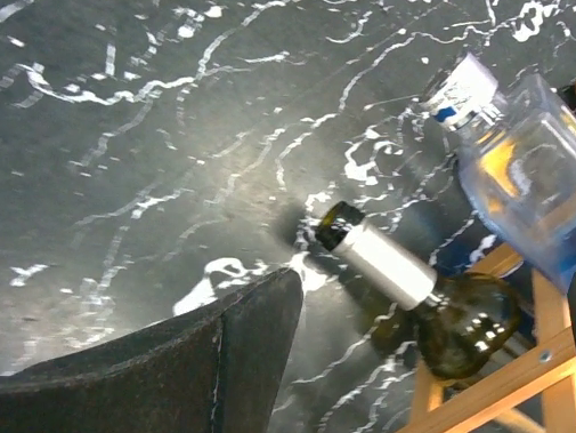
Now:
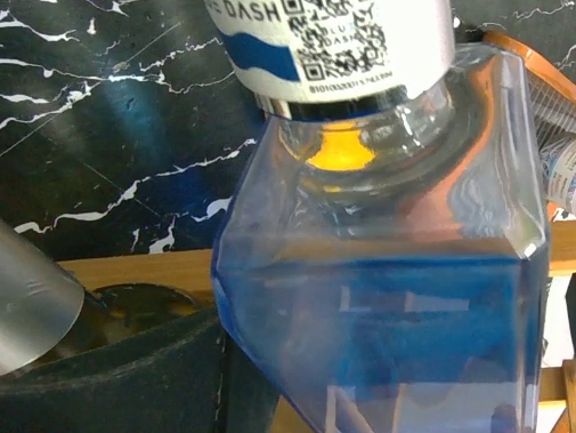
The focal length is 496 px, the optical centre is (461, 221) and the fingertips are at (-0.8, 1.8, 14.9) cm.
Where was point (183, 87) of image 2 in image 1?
[434, 196]
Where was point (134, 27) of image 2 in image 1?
[404, 179]
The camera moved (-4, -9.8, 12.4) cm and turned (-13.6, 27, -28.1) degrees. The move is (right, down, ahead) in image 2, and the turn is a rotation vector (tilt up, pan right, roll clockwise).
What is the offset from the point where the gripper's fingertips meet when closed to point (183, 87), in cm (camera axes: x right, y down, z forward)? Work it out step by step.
Match in image 1: (434, 196)
Lens distortion: small
Corrected for the turn = (434, 196) rotated by (13.6, -27, 28.1) degrees = (228, -12)
Parallax in y = -12 - 87 = -99 px
Pixels from centre = -12 - 221 = -233 px
Depth = (focal length * move down - pixels from centre * move ahead) / parallax = (496 * (-9.8) - (-233) * 12.4) / (-99) = (-4860.8 - (-2889.2)) / (-99) = -1971.6 / (-99) = 19.9 cm
Right of the camera = (x - centre x) * depth / focal length = (183 - 461) * 19.9 / 496 = -11.2 cm
Down from the camera = (y - centre y) * depth / focal length = (87 - 221) * 19.9 / 496 = -5.4 cm
From the fingertips = (right, down, depth) - fingertips = (-11.2, -5.4, 19.9) - (-0.8, 1.8, 14.9) = (-10.4, -7.2, 5.0) cm
If I closed now, would that point be between the fingertips? no
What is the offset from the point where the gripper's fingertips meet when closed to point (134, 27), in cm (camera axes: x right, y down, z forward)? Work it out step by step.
Match in image 1: (404, 179)
Lens distortion: small
Corrected for the turn = (404, 179) rotated by (13.6, -27, 28.1) degrees = (199, -55)
Parallax in y = -55 - 27 = -82 px
Pixels from centre = -55 - 221 = -276 px
Depth = (focal length * move down - pixels from centre * move ahead) / parallax = (496 * (-9.8) - (-276) * 12.4) / (-82) = (-4860.8 - (-3422.4)) / (-82) = -1438.4 / (-82) = 17.5 cm
Right of the camera: about -11.7 cm
Down from the camera: about -6.9 cm
From the fingertips = (right, down, depth) - fingertips = (-11.7, -6.9, 17.5) - (-0.8, 1.8, 14.9) = (-10.9, -8.7, 2.6) cm
If I closed now, would that point be between the fingertips? no
